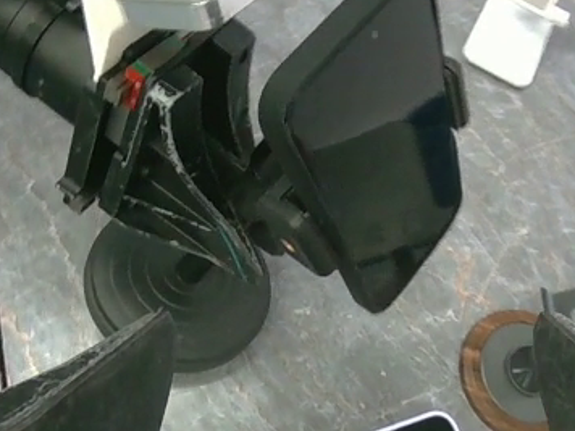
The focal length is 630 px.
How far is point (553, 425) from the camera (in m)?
0.137
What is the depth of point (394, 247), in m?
0.262
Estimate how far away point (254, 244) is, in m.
0.325
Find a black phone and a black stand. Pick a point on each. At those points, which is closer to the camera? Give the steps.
Black phone: pixel (359, 115), depth ≈ 20.2 cm
Black stand: pixel (136, 276), depth ≈ 37.4 cm
Comparison: 20.2 < 37.4
Closer to the camera: black phone
